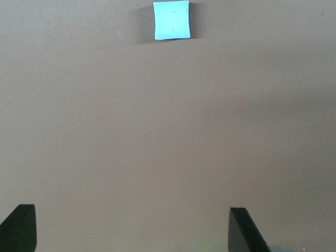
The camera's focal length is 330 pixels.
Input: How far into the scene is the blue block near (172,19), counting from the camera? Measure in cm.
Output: Roughly 56.2 cm.
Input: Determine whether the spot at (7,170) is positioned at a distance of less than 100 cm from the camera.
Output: Yes.
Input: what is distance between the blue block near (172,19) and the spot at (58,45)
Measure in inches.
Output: Roughly 8.7 in.
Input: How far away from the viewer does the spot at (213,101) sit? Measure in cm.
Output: Roughly 63.0 cm.
